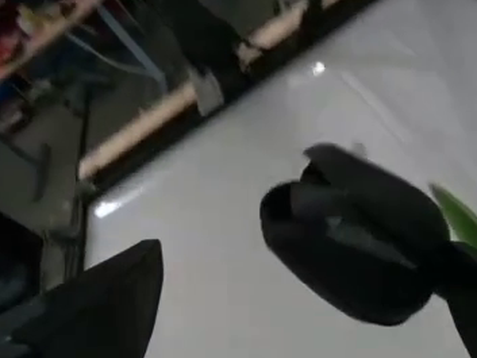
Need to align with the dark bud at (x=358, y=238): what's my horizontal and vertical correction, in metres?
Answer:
0.010 right, 0.008 up
